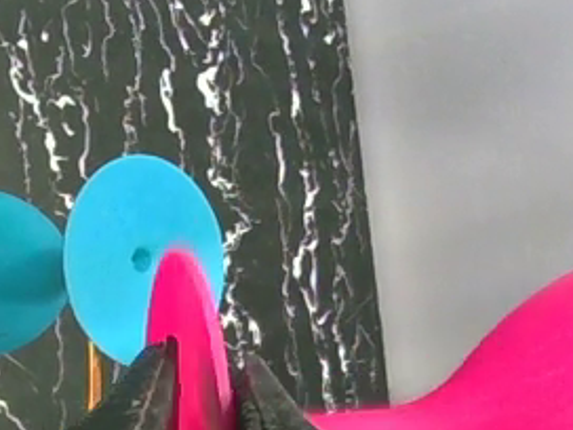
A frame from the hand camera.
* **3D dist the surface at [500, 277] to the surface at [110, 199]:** 25.9in
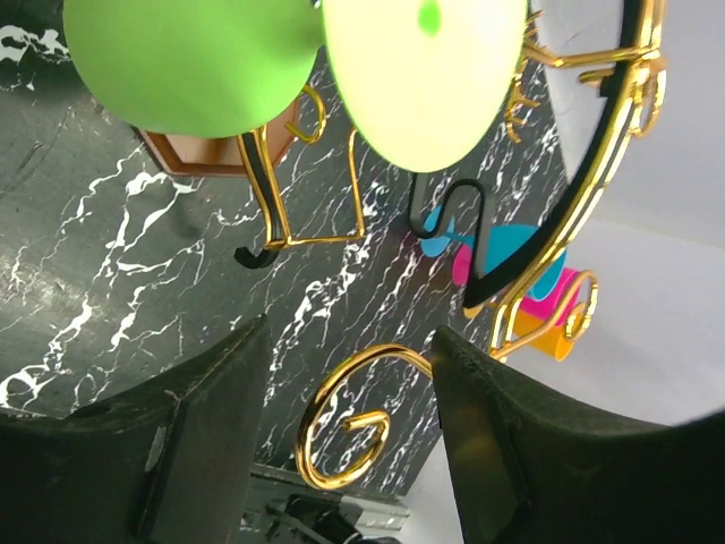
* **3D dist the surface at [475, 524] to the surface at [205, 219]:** 13.1in
